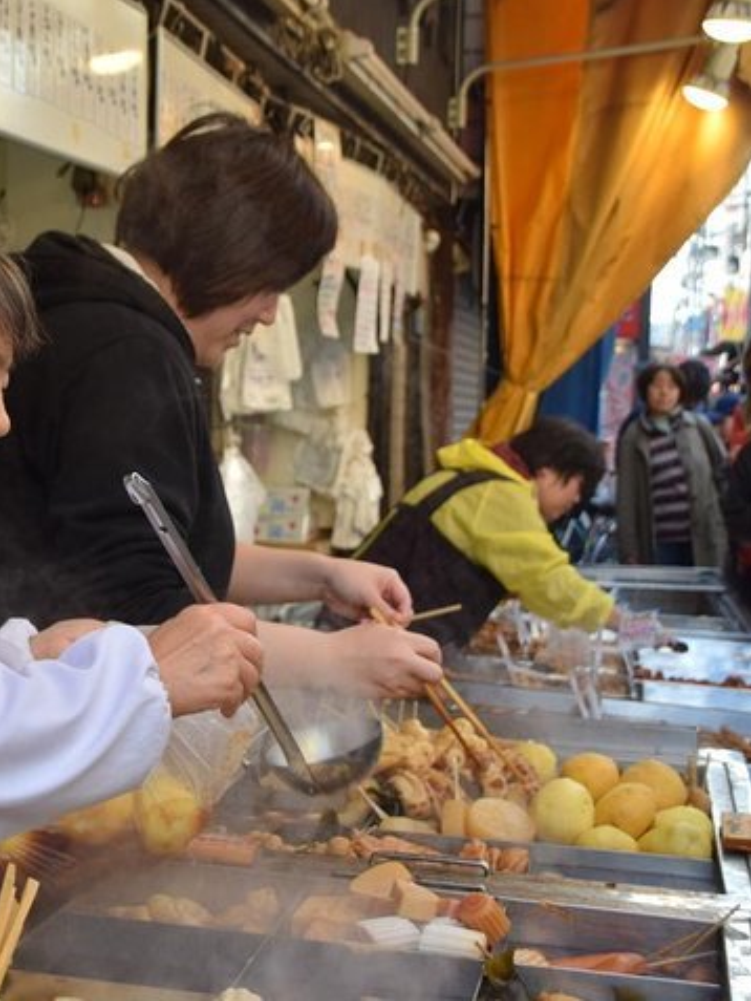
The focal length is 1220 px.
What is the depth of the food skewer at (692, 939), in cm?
195.2
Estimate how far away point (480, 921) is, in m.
1.990
